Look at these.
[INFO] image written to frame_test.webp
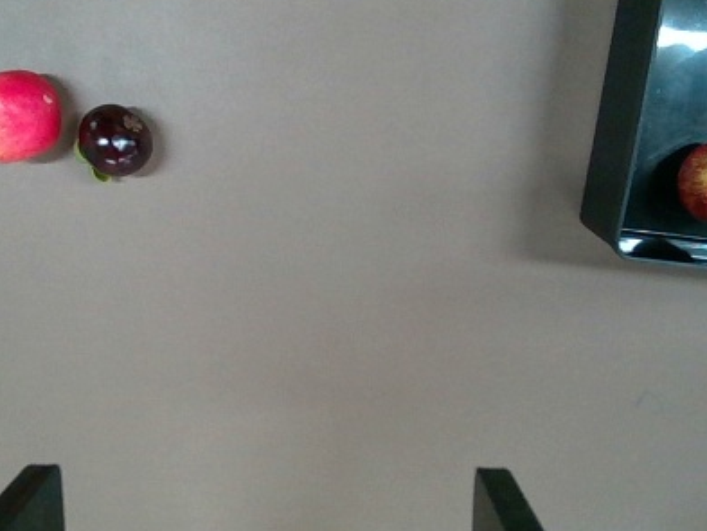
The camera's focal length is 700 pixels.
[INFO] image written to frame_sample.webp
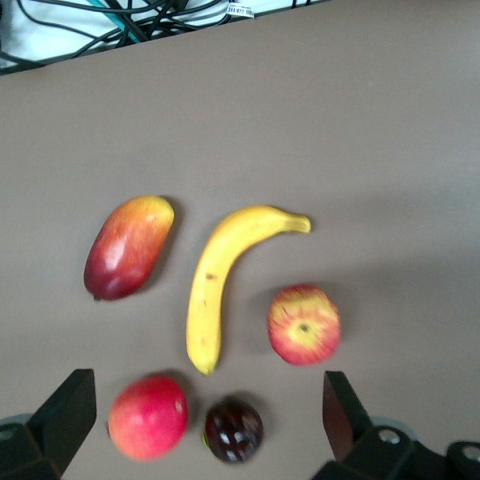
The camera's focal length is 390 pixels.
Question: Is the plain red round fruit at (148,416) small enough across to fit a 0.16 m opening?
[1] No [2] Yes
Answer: 2

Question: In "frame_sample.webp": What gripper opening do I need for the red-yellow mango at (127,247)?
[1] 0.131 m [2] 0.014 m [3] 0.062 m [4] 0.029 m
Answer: 3

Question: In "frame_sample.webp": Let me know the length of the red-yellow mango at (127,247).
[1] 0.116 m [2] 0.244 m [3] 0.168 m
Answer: 1

